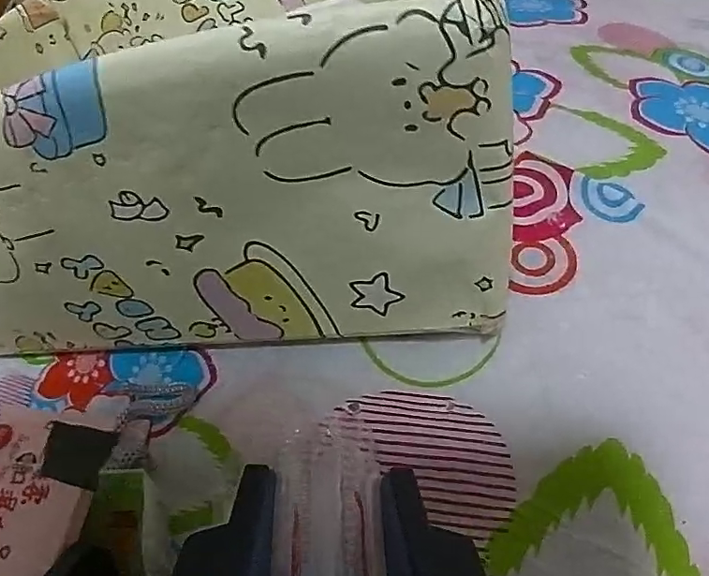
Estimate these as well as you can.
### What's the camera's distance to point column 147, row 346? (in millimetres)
Roughly 174 mm from the viewpoint.

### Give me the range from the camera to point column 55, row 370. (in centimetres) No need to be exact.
About 18 cm from the camera.

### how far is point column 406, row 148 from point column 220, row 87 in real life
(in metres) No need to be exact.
I get 0.04 m.

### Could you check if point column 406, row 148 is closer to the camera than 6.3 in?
yes

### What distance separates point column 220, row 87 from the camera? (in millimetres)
The camera is 108 mm from point column 220, row 87.

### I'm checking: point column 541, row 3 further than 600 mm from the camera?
no

